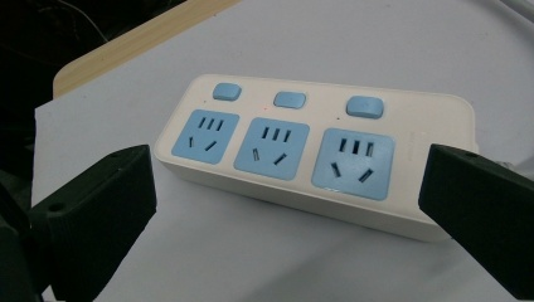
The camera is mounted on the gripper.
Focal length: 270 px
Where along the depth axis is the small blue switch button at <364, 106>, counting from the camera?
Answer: Maybe 14.2 centimeters.
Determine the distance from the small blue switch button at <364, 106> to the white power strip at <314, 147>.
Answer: About 3.4 centimeters.
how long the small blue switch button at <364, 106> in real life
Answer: That's around 1.8 centimeters.
